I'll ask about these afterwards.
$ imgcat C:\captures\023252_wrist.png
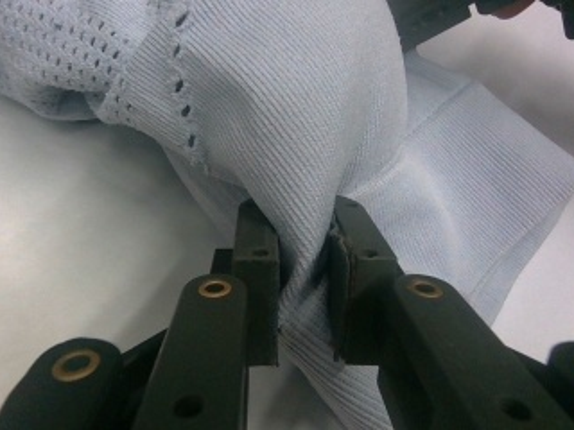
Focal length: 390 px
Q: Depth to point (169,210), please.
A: 13.2 cm
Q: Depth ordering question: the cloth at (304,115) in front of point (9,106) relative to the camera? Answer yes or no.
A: yes
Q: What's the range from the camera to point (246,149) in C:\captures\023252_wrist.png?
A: 8.5 cm
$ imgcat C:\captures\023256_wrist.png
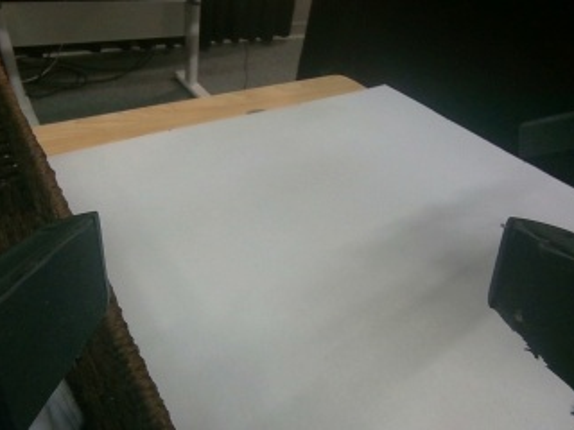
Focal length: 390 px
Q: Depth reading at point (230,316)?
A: 28.3 cm
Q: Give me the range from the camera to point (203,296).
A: 29.0 cm
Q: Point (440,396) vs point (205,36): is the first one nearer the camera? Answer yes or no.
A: yes
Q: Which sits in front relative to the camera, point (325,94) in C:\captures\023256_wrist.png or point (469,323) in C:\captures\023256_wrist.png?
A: point (469,323) in C:\captures\023256_wrist.png
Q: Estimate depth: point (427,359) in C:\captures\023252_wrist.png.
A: 5.9 cm
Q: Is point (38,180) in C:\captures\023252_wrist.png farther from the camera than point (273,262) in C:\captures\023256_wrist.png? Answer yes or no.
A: no
